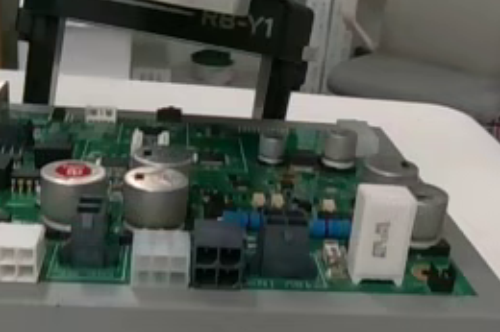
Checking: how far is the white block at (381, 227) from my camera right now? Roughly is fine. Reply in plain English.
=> Relative to the camera, the white block at (381, 227) sits at a depth of 19 cm.
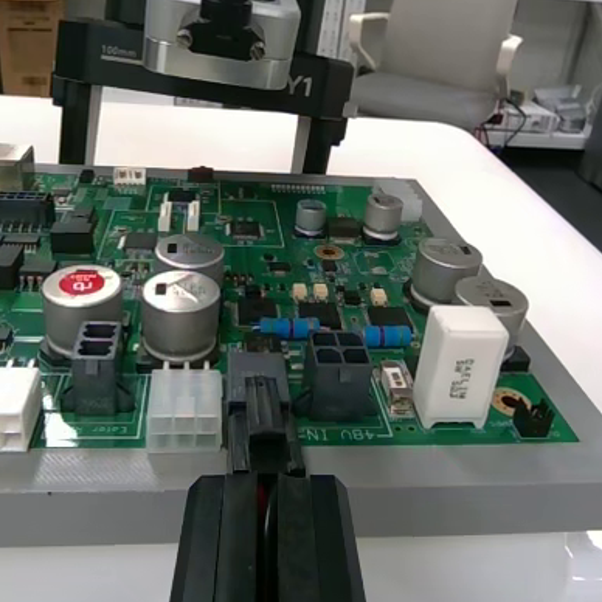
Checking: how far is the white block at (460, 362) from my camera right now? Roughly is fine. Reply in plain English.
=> Relative to the camera, the white block at (460, 362) sits at a depth of 12 cm.
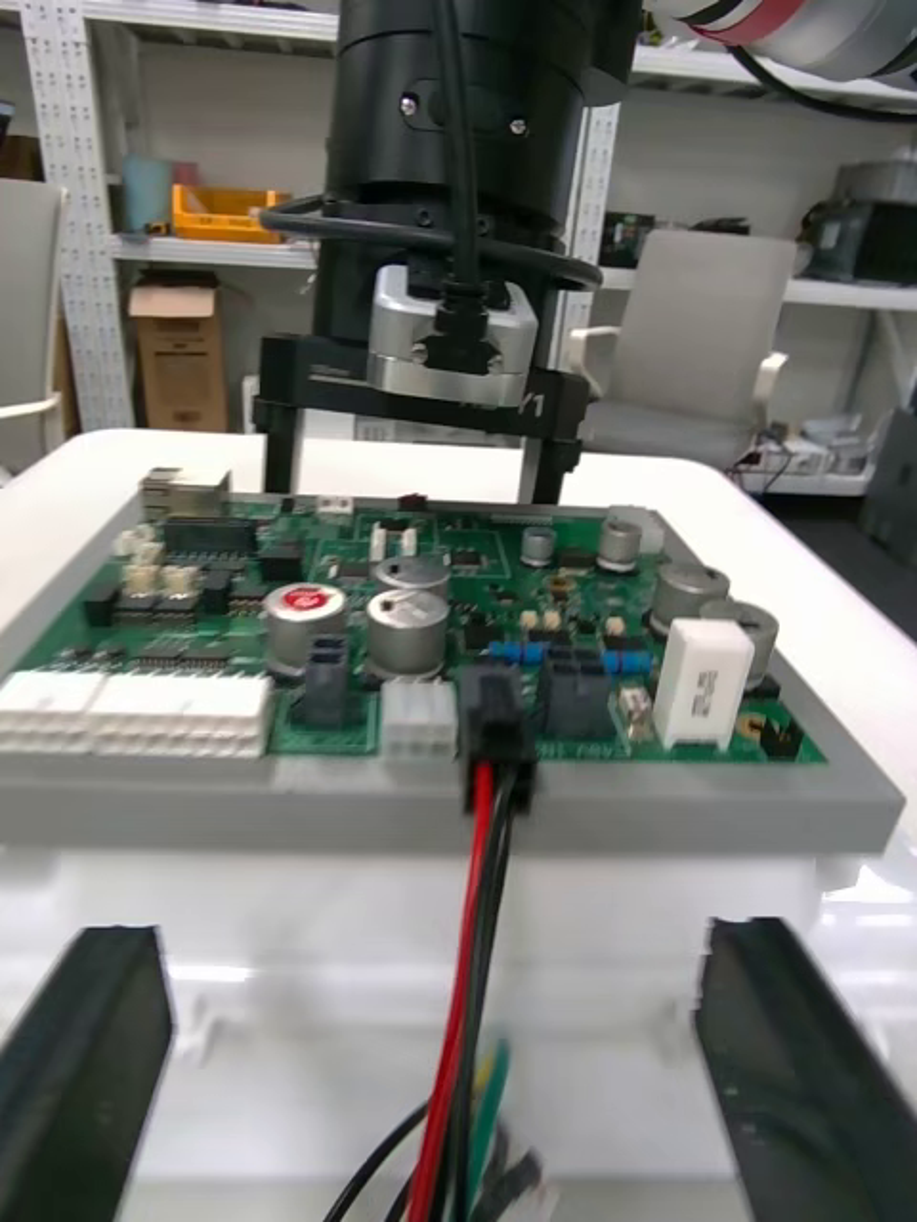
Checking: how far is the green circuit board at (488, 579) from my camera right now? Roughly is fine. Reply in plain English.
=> Relative to the camera, the green circuit board at (488, 579) sits at a depth of 21 cm.
